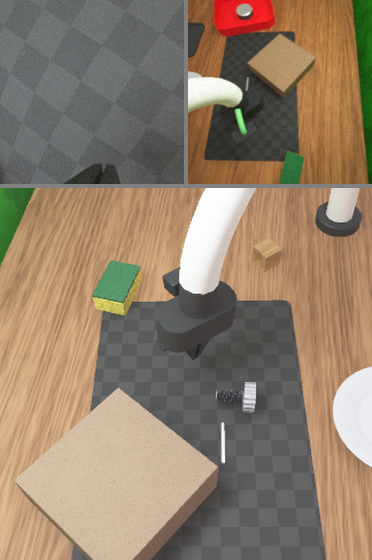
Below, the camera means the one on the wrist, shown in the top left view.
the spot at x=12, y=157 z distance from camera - 6.7 inches.
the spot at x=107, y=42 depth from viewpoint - 5.2 inches.
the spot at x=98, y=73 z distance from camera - 5.4 inches.
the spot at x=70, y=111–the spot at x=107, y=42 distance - 2.1 inches.
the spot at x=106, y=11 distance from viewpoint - 5.2 inches.
